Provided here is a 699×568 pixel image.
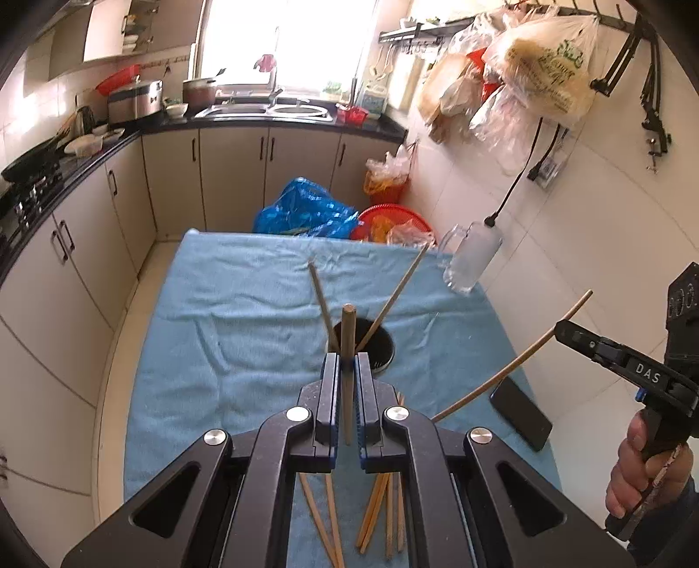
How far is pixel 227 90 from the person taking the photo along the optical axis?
1335 millimetres

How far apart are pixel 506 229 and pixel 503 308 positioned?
0.770 feet

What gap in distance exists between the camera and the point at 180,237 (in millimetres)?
1476

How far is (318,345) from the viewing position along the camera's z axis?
0.417 metres

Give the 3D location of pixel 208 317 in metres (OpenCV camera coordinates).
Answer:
(-0.229, 0.044, 0.398)

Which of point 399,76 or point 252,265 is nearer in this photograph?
point 252,265

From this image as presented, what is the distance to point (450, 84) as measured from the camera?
703 millimetres

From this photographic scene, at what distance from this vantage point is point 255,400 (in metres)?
0.331

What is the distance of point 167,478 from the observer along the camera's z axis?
0.043 meters

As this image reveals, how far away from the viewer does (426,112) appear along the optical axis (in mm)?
861

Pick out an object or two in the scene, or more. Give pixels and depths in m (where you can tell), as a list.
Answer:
- black cylindrical utensil holder [379, 350]: 0.342 m
- hanging plastic bags [546, 70]
- light blue cloth [245, 315]: 0.421 m

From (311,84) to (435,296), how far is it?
1.732m

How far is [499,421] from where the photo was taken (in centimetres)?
37.9

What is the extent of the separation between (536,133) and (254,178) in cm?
131.5

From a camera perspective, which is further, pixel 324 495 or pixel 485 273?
pixel 485 273

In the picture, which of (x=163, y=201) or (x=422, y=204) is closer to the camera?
(x=422, y=204)

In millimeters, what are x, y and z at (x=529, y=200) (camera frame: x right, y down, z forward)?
(494, -246, 576)

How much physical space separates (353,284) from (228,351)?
268 mm
